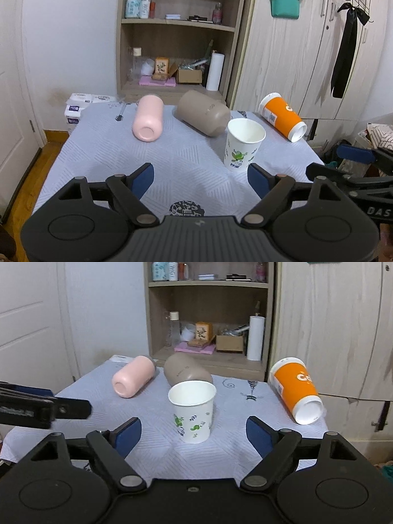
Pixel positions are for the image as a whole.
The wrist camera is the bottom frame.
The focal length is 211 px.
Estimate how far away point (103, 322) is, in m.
1.333
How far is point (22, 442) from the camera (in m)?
0.278
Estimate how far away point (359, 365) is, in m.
0.587
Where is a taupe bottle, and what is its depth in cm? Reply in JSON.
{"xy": [187, 370], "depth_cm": 39.5}
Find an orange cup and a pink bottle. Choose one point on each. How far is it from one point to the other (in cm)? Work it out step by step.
Orange cup: at (294, 392), depth ≈ 35.7 cm
Pink bottle: at (133, 379), depth ≈ 42.1 cm
Gap in the image plane ≈ 31.1 cm
Depth gap = 42.1 - 35.7 = 6.4 cm
Distance = √(gap in the image plane² + depth gap²) = √(31.1² + 6.4²) = 31.8 cm
